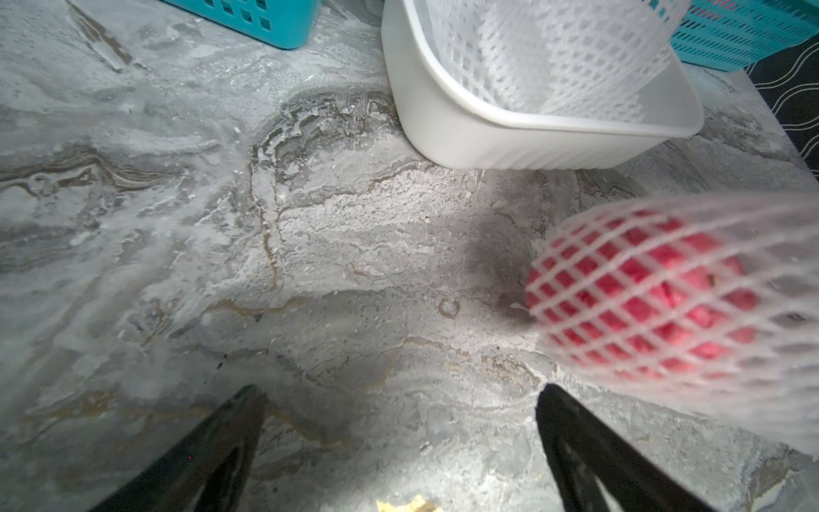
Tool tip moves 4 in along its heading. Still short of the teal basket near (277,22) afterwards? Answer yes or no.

yes

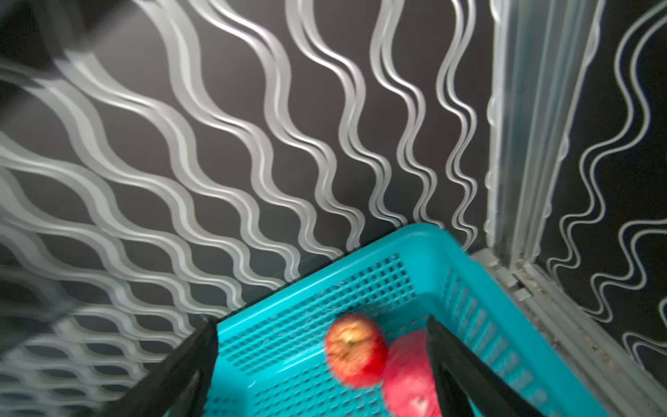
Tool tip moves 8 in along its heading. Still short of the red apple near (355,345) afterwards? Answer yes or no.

no

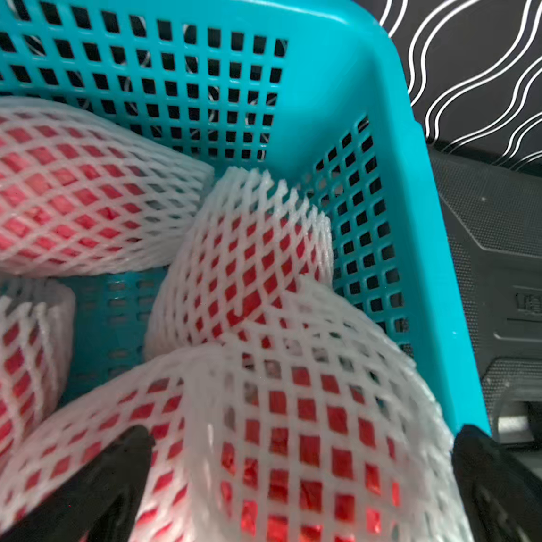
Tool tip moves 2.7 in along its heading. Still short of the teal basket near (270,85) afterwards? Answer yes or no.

yes

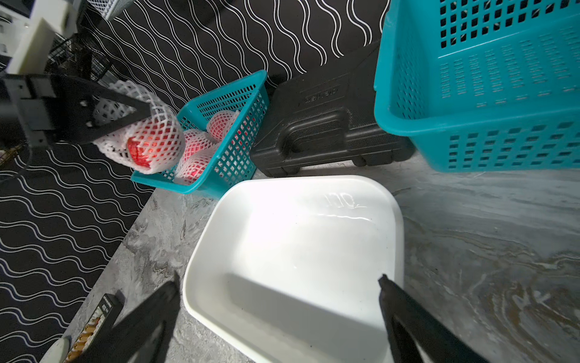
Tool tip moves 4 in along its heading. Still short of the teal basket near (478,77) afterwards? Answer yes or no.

yes

